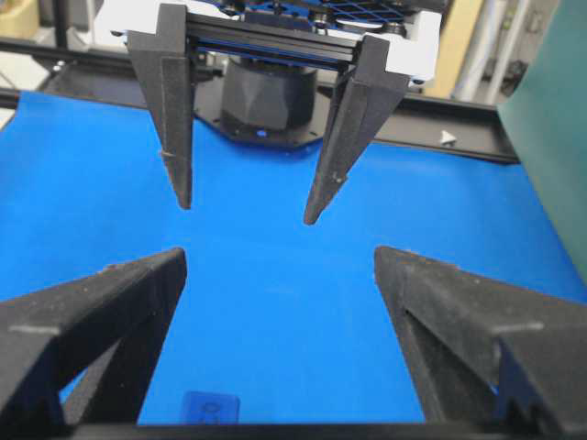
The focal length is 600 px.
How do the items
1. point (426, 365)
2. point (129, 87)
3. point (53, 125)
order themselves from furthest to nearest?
point (129, 87), point (53, 125), point (426, 365)

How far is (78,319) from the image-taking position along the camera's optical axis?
0.311 ft

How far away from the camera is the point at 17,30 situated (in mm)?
2747

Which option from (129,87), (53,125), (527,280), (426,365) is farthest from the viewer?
(129,87)

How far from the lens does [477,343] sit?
0.09 meters

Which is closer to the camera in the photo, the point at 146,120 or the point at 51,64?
the point at 146,120

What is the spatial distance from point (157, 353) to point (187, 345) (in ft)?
1.18

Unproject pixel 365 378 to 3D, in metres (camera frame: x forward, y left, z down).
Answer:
(0.492, -0.063, 0.124)

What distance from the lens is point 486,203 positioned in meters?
0.72

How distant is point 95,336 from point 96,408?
0.96 inches

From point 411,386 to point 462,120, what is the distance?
1.732 feet

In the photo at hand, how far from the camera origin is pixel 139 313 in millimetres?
123

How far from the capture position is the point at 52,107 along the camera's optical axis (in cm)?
73.9

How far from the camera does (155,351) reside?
0.439ft

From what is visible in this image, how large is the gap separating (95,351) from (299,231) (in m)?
0.53

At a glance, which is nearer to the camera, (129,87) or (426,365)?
(426,365)

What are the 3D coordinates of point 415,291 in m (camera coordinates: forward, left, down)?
(0.124, -0.026, 0.013)

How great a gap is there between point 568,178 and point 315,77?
0.33 m

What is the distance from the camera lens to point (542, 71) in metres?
0.82

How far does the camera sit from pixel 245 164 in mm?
715

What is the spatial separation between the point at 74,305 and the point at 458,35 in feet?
7.51

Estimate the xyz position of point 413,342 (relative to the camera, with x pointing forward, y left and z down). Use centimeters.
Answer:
(13.0, -2.7, 2.5)

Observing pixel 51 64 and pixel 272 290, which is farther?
pixel 51 64
